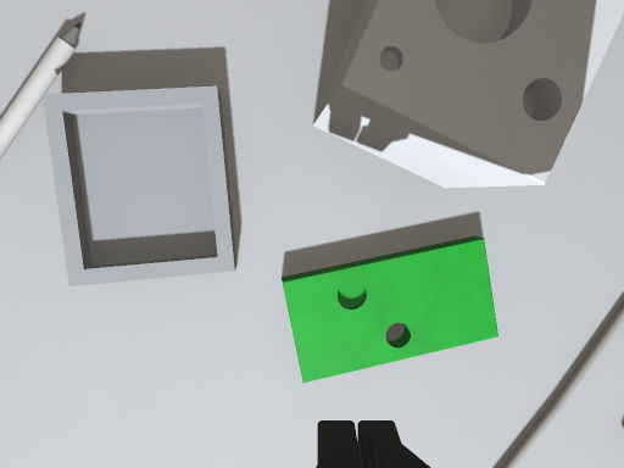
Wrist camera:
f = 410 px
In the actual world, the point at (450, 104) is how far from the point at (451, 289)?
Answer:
roughly 0.097 m
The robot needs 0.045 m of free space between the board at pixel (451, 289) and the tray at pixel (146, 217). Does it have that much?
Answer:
no
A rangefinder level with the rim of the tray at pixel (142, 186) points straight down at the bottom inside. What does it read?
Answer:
roughly 0.008 m
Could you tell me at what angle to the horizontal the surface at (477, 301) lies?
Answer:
roughly 0°
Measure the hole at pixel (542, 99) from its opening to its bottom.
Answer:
roughly 0.013 m
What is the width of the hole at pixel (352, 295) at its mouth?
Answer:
roughly 0.013 m
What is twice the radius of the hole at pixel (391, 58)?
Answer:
roughly 0.007 m
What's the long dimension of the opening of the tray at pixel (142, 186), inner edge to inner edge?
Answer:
roughly 0.062 m
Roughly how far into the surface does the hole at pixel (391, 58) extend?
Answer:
roughly 0.004 m
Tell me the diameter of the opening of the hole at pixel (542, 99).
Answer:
roughly 0.012 m
